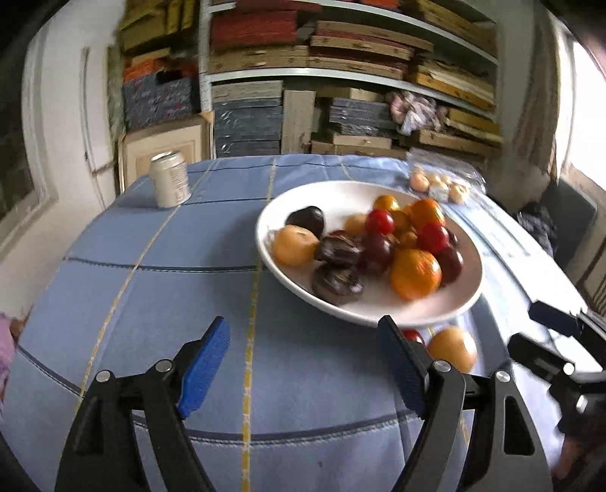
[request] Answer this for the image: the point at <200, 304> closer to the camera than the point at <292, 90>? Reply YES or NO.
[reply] YES
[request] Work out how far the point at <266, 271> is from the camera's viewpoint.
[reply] roughly 23.8 centimetres
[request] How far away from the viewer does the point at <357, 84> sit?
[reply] roughly 106.5 centimetres
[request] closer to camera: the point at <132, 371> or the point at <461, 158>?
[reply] the point at <132, 371>
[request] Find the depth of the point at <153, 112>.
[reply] roughly 100.8 centimetres
